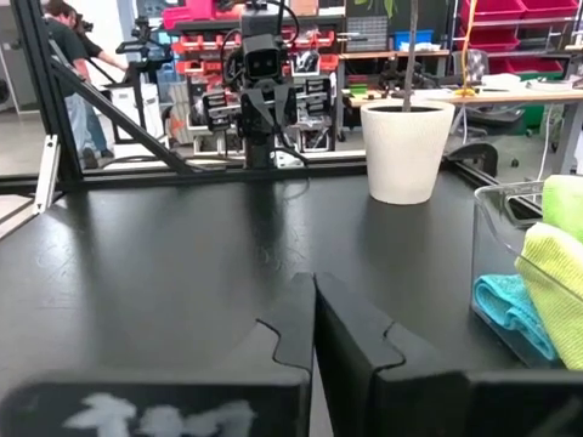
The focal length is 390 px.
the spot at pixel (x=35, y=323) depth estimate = 14 in
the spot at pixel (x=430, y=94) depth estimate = 92 in
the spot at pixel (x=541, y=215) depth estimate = 14 in
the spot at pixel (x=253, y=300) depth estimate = 15 in
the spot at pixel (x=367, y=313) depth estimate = 3 in
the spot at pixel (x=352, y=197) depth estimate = 25 in
